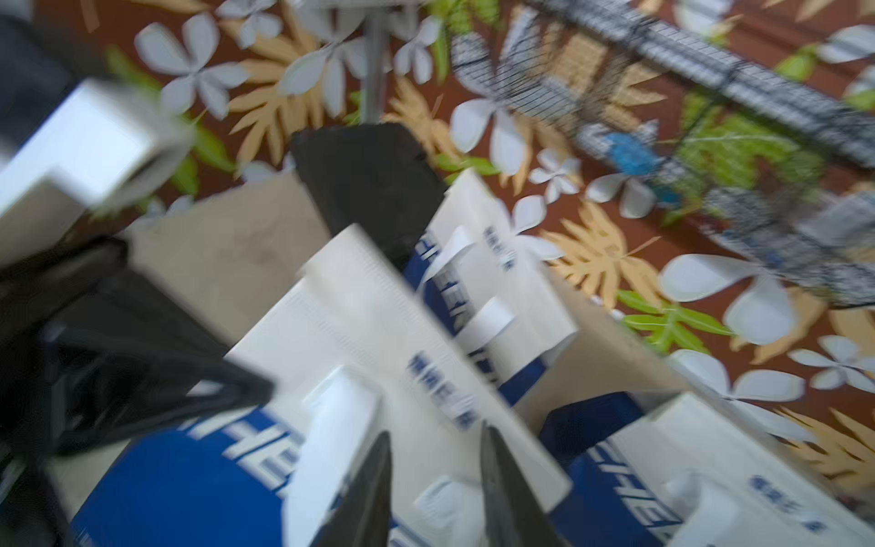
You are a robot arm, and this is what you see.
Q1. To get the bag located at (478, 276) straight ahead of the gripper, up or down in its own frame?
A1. down

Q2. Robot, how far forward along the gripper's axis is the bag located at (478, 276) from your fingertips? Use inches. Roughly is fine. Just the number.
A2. 8

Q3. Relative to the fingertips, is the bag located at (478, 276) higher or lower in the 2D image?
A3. higher

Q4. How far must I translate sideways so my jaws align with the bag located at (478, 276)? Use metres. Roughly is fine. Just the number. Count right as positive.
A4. 0.04

